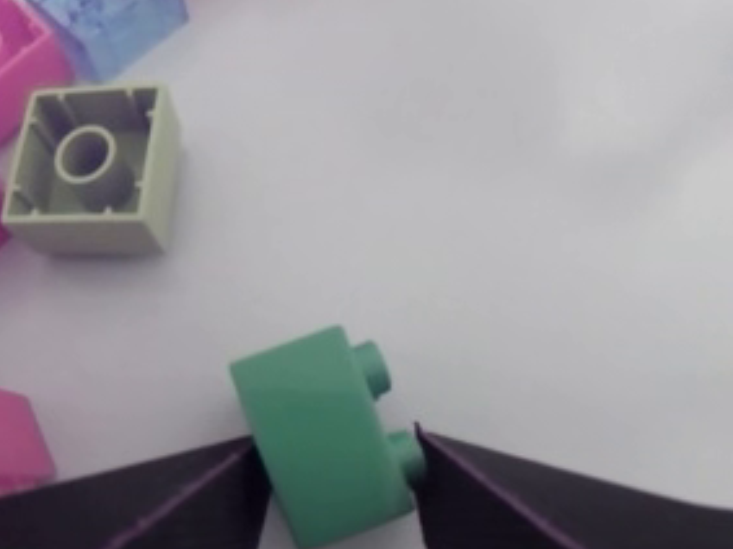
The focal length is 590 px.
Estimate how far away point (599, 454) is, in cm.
11.7
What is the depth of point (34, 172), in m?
0.109
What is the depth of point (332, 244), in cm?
12.7
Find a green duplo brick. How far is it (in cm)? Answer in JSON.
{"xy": [319, 418], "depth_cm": 8.6}
